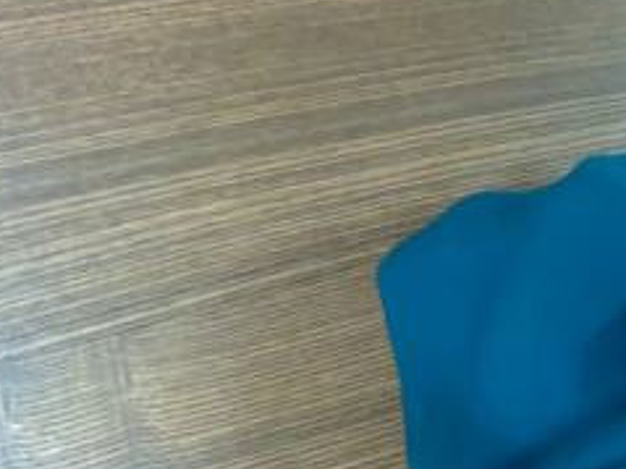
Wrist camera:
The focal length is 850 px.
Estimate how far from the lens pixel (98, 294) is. 30.3 cm.
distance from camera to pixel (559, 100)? 33.4 cm.
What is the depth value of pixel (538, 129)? 33.1 cm.
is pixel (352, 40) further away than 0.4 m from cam No.
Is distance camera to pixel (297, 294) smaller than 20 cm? No.
